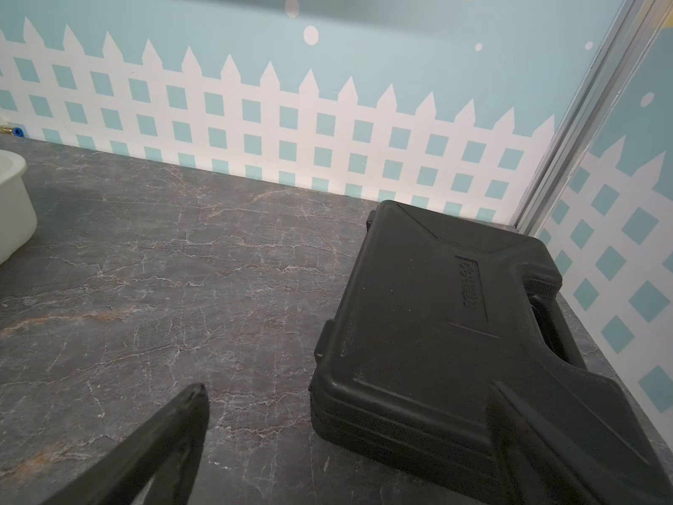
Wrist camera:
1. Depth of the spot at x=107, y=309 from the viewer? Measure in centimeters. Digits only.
25.1
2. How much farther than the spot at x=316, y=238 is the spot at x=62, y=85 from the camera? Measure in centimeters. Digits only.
10.1
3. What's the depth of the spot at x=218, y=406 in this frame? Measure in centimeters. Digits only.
20.1
